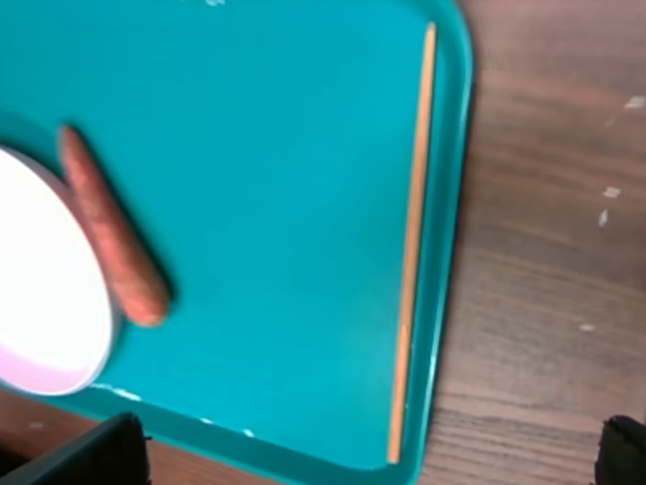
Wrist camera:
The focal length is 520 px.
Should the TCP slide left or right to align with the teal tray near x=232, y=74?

In this image, the teal tray sits on the gripper's left.

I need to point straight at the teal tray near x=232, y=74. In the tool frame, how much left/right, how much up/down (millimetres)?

Aligning the claw with the teal tray near x=232, y=74 in the gripper's own frame takes 72 millimetres to the left and 45 millimetres up.

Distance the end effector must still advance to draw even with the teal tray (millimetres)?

For the fingertips to be even with the teal tray, the arm must advance 207 millimetres.

